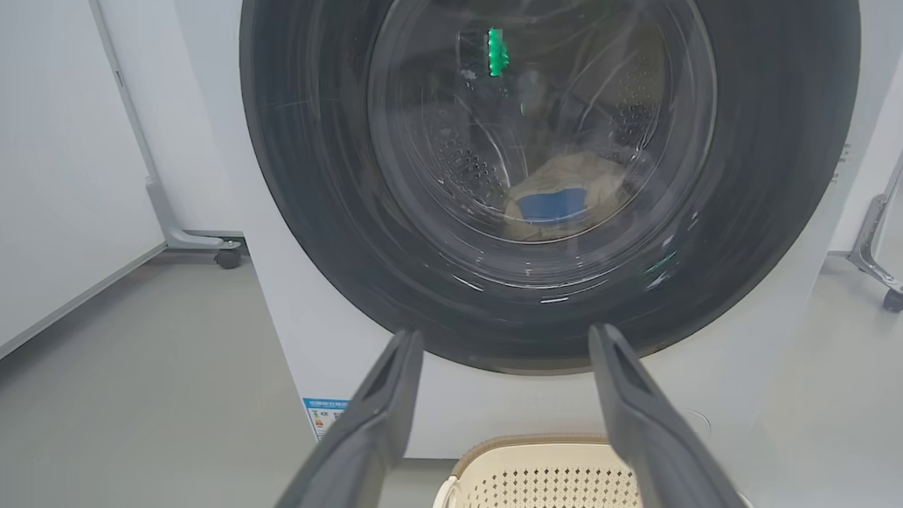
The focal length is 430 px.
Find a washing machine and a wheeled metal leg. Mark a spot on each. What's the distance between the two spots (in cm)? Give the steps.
Washing machine: pixel (566, 121), depth ~ 40.9 cm
Wheeled metal leg: pixel (861, 259), depth ~ 106.7 cm
Gap across the image ~ 87.1 cm
Depth gap = 106.7 - 40.9 = 65.8 cm
Straight-line distance = sqrt(gap across the image**2 + depth gap**2) = sqrt(87.1**2 + 65.8**2) = 109.2 cm
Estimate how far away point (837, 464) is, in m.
0.61
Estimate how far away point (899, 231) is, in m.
1.41
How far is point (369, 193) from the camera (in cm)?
39.1
